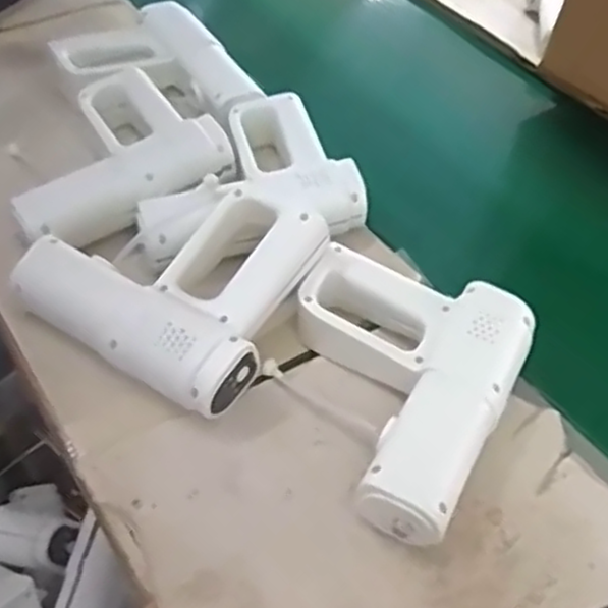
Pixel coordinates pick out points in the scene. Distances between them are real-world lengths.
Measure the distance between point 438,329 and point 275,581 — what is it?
8.83 inches

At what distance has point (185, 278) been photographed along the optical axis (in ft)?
2.041

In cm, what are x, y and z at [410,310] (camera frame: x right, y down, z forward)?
(8.7, 0.5, 61.8)

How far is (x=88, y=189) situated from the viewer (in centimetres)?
67.4

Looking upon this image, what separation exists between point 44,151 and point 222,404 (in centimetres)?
40.1

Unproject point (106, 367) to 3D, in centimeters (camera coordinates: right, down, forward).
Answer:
(-16.3, 5.2, 61.9)

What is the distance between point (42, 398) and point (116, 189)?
203mm

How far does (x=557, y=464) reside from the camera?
57.0 centimetres

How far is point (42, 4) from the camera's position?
1.002 metres

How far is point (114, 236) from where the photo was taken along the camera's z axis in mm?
704

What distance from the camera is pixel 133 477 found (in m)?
0.556

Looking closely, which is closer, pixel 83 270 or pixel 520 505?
pixel 520 505

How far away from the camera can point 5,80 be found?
2.909 ft

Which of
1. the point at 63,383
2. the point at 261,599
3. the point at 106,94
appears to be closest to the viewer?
the point at 261,599

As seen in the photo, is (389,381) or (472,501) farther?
(389,381)

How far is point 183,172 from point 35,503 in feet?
1.927

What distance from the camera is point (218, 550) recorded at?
0.518 m

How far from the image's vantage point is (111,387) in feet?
1.994

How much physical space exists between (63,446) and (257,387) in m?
0.155

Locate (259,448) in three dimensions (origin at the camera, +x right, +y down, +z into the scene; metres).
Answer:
(-0.034, 0.109, 0.570)

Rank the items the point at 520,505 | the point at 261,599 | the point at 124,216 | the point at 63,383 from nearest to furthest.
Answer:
the point at 261,599 < the point at 520,505 < the point at 63,383 < the point at 124,216

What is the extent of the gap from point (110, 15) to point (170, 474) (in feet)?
2.303
